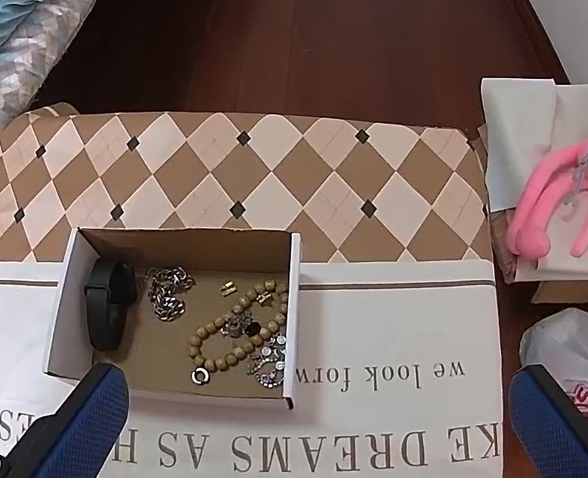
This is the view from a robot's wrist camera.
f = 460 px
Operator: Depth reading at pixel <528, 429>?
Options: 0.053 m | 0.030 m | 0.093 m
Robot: 0.093 m
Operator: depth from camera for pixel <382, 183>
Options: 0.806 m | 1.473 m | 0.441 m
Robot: 0.441 m
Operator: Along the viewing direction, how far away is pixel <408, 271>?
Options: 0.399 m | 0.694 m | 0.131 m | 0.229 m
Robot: 0.399 m
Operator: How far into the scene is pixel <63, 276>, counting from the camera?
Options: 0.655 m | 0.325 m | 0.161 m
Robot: 0.325 m
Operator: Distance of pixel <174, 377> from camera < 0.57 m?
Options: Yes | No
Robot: Yes
